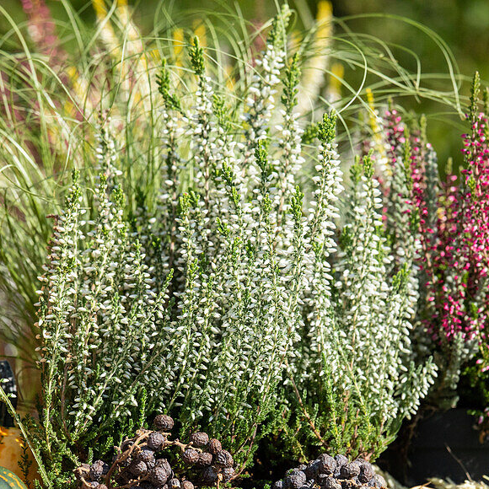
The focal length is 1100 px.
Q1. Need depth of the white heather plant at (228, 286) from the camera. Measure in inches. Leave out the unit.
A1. 28.3

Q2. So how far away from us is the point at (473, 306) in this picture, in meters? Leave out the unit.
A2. 0.787

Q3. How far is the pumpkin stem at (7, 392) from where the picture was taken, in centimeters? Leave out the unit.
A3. 78.0

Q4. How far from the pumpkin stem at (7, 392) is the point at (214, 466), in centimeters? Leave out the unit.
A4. 17.6

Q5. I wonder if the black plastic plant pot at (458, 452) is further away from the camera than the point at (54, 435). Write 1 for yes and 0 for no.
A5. 1

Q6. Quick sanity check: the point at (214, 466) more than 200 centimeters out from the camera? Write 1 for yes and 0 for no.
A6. 0

